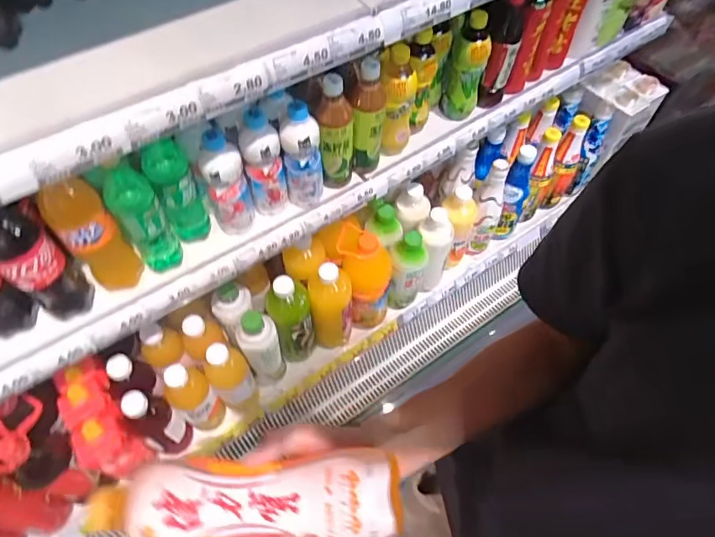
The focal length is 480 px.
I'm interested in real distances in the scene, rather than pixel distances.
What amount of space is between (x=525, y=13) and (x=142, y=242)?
726 millimetres

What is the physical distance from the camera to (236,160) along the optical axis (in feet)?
2.260

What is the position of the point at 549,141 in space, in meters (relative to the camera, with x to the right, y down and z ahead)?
(0.438, -0.289, 1.091)

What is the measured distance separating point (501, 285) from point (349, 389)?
49.9cm

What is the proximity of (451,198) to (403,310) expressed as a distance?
0.299 meters

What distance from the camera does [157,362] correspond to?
0.934 meters

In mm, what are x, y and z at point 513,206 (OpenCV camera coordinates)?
(382, -152, 1171)

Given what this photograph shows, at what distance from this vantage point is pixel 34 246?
601 mm

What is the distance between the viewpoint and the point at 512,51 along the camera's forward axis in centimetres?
85.4

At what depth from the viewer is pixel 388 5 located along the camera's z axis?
0.618m

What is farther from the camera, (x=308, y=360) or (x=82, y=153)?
(x=308, y=360)

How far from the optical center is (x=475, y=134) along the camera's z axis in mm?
967

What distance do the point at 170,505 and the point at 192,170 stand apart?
0.507 metres

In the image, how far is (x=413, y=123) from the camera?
0.895 m

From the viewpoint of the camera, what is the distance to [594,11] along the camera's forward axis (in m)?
0.926

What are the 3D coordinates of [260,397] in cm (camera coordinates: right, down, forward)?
(-21.3, 28.3, 103.9)

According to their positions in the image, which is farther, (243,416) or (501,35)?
(243,416)

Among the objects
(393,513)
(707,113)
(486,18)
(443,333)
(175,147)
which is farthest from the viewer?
(443,333)

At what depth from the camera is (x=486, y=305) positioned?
1283 millimetres

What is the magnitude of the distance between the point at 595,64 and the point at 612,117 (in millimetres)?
154

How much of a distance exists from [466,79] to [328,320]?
0.565 meters

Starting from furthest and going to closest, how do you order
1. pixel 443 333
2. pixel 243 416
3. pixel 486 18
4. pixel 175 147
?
pixel 443 333, pixel 243 416, pixel 486 18, pixel 175 147
